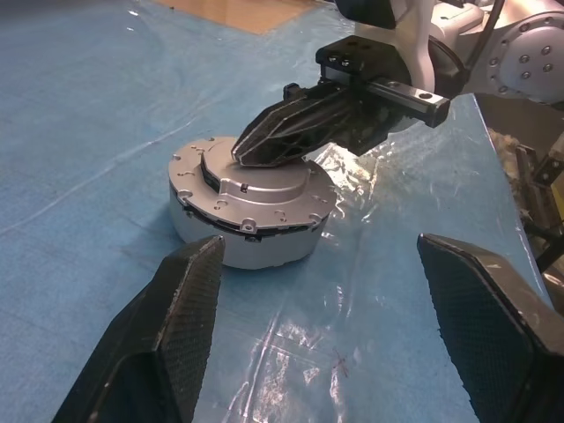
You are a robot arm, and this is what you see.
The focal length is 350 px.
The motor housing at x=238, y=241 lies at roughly 0.169m from the camera.
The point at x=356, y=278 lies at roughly 0.199m from the camera.
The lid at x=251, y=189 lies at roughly 0.171m from the camera.
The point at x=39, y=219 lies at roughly 0.190m from the camera.
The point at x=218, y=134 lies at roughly 0.291m from the camera.
